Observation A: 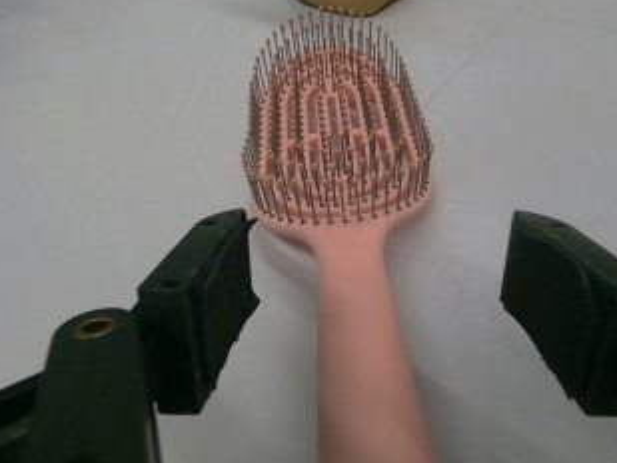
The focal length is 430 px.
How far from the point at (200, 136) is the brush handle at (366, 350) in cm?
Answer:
15.4
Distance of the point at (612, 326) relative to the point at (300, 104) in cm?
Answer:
15.5
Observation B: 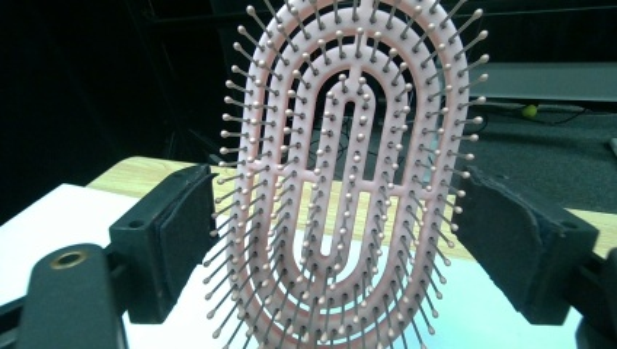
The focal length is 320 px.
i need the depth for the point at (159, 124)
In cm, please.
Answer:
131.6
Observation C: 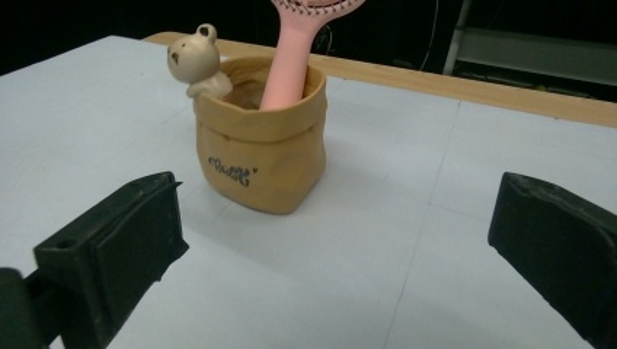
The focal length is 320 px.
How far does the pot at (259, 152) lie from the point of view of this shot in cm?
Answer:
16.9
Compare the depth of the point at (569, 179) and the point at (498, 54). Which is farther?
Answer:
point at (498, 54)
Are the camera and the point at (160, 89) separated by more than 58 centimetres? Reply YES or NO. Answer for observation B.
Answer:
YES
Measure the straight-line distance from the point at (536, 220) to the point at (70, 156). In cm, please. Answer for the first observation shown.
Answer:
21.0
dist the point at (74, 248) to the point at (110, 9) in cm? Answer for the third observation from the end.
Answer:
23.8
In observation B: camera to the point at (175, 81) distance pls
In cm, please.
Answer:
121.6
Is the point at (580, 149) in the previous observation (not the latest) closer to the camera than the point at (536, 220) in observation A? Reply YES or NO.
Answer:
NO
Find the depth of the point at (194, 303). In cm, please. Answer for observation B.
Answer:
24.3
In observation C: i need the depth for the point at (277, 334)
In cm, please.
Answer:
14.7
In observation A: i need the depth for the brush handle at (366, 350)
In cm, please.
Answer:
9.4
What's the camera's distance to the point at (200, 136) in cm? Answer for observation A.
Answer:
21.4
